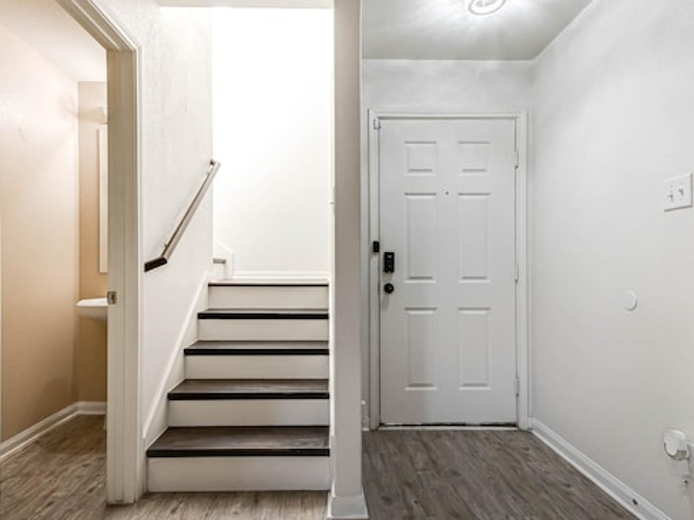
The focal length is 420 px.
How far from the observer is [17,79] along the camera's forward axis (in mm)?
2281

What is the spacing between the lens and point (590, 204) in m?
2.12

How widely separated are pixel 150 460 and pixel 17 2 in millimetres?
2263

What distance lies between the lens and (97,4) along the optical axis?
1481 millimetres

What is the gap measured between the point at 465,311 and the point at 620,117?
52.4 inches

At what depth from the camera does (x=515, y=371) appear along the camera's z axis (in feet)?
8.89

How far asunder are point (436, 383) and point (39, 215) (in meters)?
2.64

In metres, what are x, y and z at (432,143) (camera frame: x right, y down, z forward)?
(0.54, -0.74, 2.68)

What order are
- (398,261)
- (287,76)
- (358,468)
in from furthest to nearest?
(287,76) → (398,261) → (358,468)

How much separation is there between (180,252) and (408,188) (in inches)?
56.3

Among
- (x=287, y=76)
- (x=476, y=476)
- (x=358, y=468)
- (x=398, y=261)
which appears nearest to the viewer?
(x=358, y=468)

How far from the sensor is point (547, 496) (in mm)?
1911

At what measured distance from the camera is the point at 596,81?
207 cm

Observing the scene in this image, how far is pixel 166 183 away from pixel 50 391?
159cm

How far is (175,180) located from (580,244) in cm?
217

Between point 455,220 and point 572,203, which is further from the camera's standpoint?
point 455,220

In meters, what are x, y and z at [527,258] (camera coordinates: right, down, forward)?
(1.14, -0.01, 2.69)

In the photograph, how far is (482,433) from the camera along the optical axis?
8.54ft

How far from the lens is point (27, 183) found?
2.35m

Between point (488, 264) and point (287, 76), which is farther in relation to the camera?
point (287, 76)

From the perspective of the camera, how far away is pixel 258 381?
2.26 meters

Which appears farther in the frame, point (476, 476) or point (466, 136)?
point (466, 136)

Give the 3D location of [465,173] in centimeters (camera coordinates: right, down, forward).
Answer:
(75, -55, 269)
